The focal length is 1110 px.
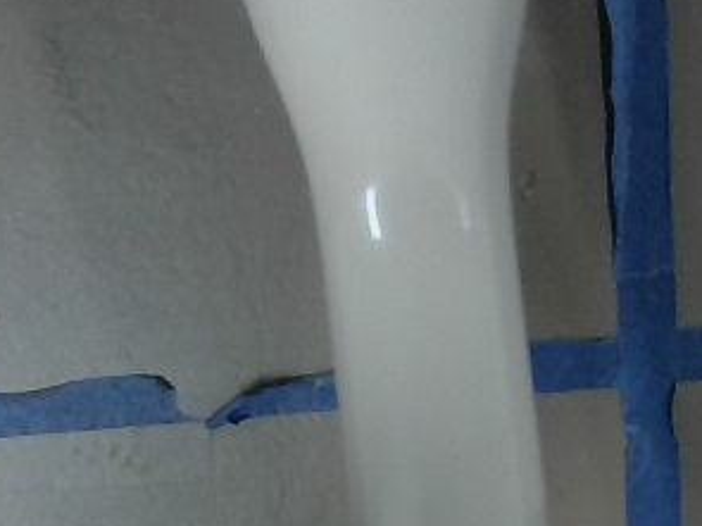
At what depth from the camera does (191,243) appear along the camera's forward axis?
0.191 metres

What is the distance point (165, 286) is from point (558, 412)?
2.85 inches

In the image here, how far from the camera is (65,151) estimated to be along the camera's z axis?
0.620ft

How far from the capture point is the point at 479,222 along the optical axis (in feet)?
0.403

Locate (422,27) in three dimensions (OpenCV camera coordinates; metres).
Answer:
(0.008, -0.025, 0.121)

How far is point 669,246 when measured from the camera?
7.23 inches

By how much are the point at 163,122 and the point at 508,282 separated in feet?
0.272

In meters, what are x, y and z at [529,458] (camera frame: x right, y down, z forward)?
(0.020, 0.022, 0.123)

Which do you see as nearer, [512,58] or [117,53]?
[512,58]

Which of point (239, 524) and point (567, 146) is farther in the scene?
point (239, 524)

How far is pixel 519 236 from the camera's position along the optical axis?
0.186m

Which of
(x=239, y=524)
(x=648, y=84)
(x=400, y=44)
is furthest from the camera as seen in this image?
(x=239, y=524)

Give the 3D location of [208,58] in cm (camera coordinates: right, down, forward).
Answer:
(-2.3, -3.3, 18.3)

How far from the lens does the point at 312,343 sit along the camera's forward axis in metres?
0.194

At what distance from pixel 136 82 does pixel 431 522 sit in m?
0.096

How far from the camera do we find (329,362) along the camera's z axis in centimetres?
19.5

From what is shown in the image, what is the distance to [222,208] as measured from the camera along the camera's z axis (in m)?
0.189

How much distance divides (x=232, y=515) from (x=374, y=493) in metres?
0.086

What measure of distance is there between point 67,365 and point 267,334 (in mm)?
37

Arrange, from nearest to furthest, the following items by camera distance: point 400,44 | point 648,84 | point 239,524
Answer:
point 400,44 < point 648,84 < point 239,524

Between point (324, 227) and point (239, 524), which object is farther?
point (239, 524)

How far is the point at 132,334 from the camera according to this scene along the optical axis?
19.7 centimetres
